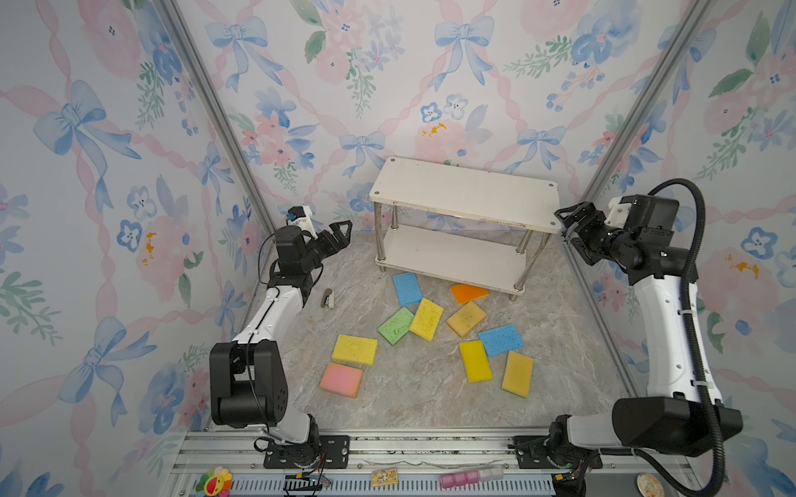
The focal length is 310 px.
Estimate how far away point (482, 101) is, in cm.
88.7
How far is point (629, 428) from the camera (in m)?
0.447
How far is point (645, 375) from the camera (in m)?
0.874
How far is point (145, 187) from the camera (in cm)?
63.9
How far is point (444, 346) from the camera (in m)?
0.933
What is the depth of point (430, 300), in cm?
102.1
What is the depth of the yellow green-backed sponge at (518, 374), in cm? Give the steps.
True size ~ 12.0 cm
Edges: (514, 395), (523, 354)
Apparent size = sqrt((523 - 514)**2 + (395 - 354)**2) = 42 px
Distance from the camera = focal length * true size / apparent size = 310 * 12.0 / 42 = 88.6 cm
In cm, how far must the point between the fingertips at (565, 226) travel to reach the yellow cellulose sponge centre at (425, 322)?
47.2
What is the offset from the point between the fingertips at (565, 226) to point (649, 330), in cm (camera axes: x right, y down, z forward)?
-1.3, 19.1, -26.9
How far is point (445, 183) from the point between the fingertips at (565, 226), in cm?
33.1
